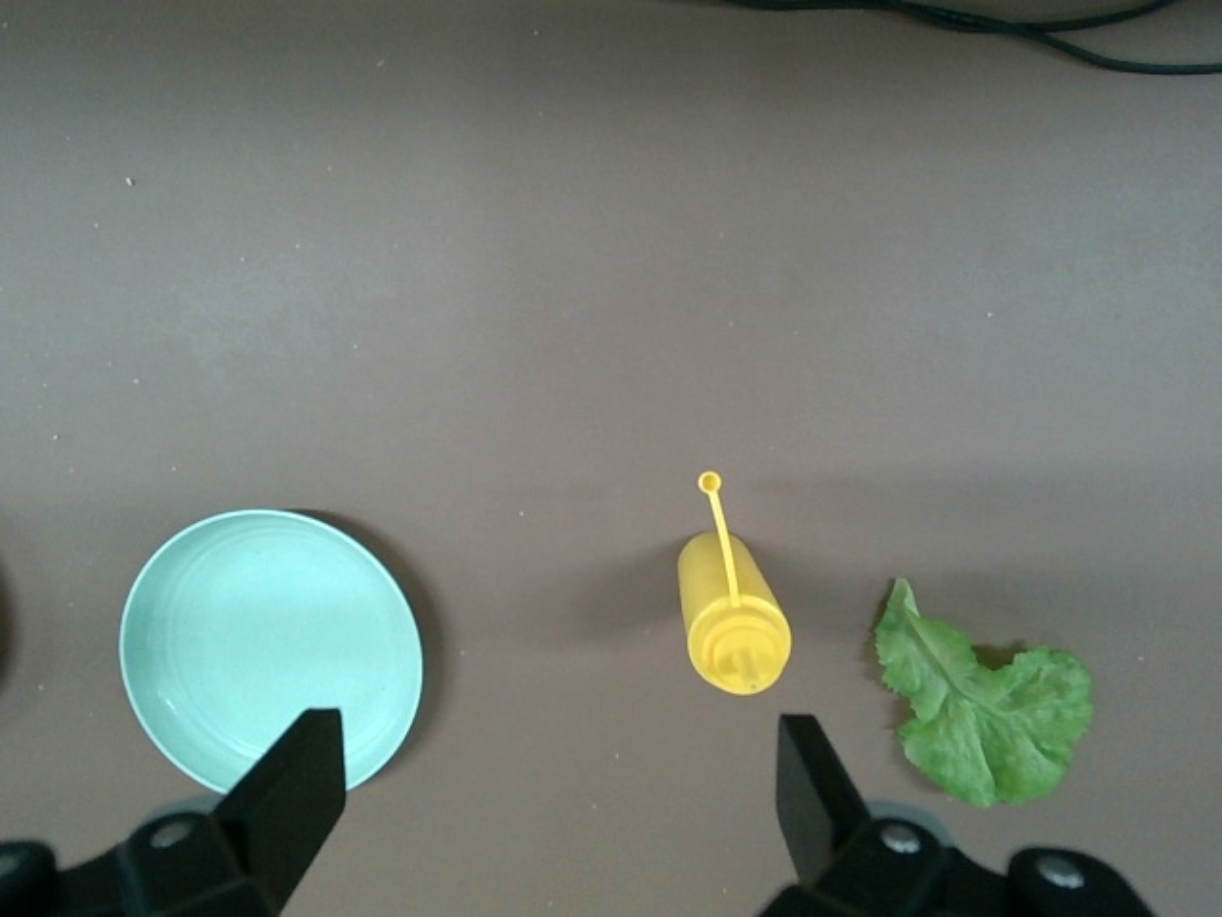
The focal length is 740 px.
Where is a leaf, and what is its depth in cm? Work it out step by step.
Position in the image: (995, 734)
Edge pixels: (884, 668), (1071, 751)
Size in the image = √((1071 - 884)² + (751 - 668)²) = 205 px
Physical size ≈ 12.9 cm
Depth = focal length × physical size / size in the image = 740 × 12.9 / 205 = 46.6 cm
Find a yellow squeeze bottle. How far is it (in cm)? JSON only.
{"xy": [739, 640], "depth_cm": 32.8}
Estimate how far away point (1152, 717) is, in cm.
47.8
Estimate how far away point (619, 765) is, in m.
0.496
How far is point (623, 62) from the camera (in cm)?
44.3
